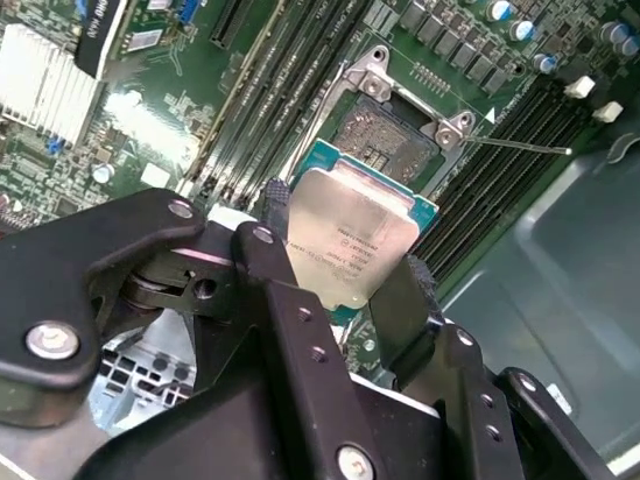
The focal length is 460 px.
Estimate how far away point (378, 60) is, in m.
0.22
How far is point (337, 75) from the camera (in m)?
0.23
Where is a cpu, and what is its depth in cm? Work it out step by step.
Position in the image: (351, 239)
Edge pixels: (290, 194), (392, 269)
Apparent size = √((392 − 290)² + (269 − 194)²) = 127 px
True size ≈ 4.2 cm
Distance from the camera = focal length × true size / apparent size = 460 × 4.2 / 127 = 15.2 cm
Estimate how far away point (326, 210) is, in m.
0.14
